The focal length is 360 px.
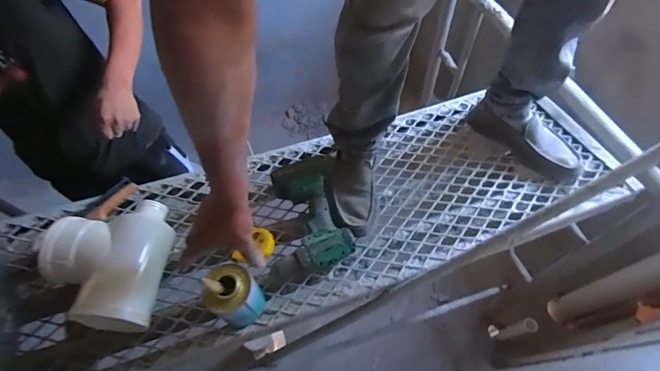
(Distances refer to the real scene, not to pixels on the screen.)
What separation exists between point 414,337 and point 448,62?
1.212 meters

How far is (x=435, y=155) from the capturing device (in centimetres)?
84.9

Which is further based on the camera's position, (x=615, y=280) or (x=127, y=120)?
(x=615, y=280)

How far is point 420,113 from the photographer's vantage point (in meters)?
0.917

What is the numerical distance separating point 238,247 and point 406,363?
54.89 inches

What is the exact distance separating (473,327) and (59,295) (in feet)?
5.387

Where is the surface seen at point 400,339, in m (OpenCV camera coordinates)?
(0.323, 0.705, 1.666)

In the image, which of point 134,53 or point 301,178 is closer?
point 301,178

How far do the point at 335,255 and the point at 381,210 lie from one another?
0.165 metres

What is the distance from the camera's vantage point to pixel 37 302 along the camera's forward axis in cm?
64.4

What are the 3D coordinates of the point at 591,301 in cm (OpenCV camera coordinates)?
(122.8, 54.3, 170.9)

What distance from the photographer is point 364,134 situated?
69.0 centimetres

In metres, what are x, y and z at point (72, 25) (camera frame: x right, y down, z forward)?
(-0.620, -0.384, 0.876)

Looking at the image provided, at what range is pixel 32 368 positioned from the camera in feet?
2.026

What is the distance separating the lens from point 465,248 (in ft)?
2.302

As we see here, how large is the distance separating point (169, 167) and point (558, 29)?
1110mm

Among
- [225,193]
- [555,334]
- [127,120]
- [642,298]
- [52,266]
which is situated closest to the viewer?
[225,193]

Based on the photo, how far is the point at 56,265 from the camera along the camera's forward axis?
598mm

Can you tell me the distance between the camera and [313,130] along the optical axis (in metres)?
2.273

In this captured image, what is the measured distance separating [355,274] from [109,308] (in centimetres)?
42.2

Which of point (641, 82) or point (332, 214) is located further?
point (641, 82)

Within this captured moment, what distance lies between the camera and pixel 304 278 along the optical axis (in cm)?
68.7

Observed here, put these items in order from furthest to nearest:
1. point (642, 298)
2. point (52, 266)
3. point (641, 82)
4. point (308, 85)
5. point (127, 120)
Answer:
point (308, 85) → point (642, 298) → point (641, 82) → point (127, 120) → point (52, 266)
